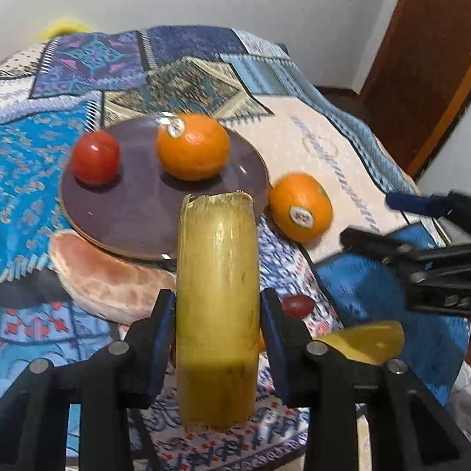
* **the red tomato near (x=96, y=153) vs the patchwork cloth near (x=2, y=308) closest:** patchwork cloth
